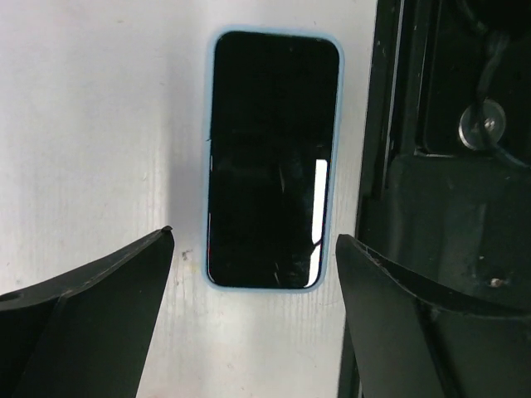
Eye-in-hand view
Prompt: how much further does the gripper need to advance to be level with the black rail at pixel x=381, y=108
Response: About 9.3 cm.

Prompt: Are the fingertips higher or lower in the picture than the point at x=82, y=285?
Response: Higher.

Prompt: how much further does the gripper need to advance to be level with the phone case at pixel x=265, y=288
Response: About 0.8 cm.

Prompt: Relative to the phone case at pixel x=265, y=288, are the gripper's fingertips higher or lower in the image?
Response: Higher.

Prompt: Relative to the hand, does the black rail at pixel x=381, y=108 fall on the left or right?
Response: right

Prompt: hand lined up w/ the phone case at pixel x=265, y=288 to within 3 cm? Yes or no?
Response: no

